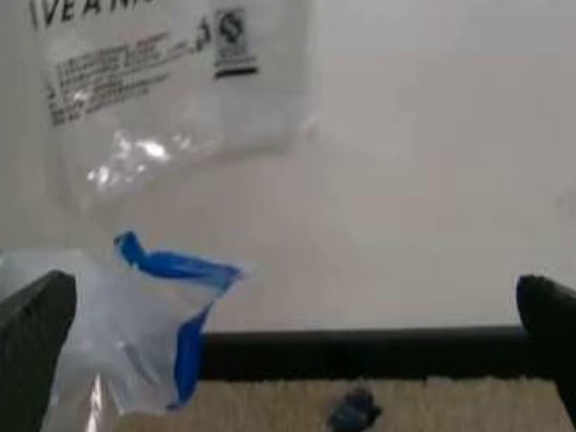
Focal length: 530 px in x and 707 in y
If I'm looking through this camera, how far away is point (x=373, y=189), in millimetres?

Approximately 499 mm.

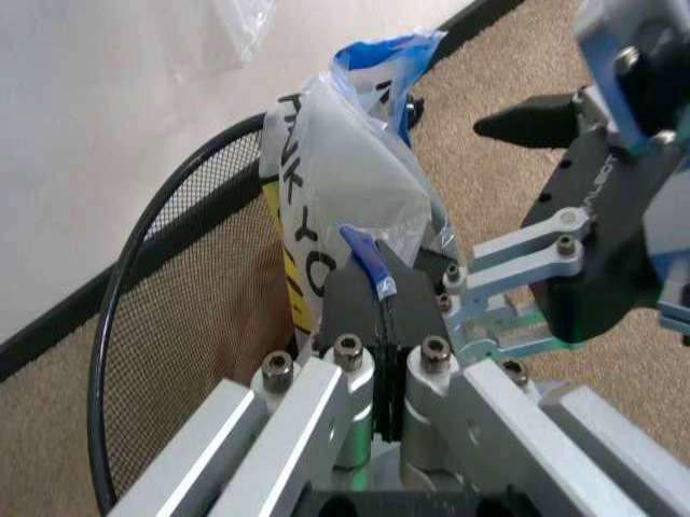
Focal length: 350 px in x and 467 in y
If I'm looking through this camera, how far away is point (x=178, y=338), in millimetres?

Approximately 514 mm.

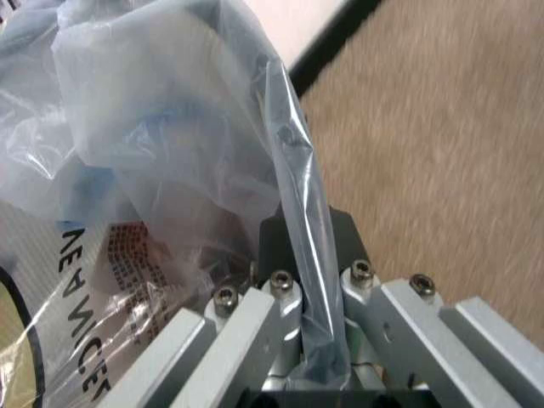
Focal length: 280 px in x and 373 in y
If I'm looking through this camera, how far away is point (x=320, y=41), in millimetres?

Approximately 438 mm.

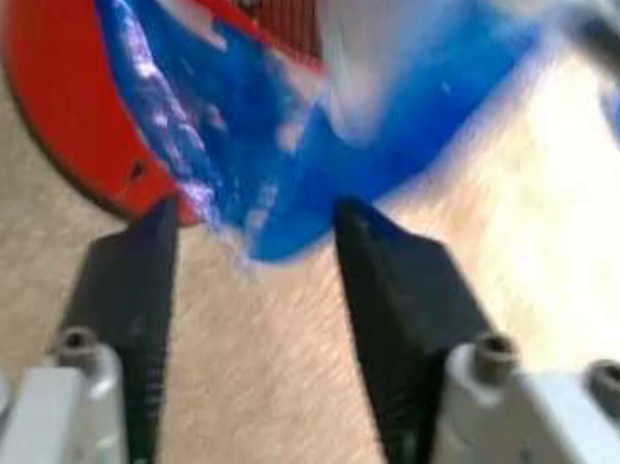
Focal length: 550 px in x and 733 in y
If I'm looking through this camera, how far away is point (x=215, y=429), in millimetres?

Approximately 401 mm.

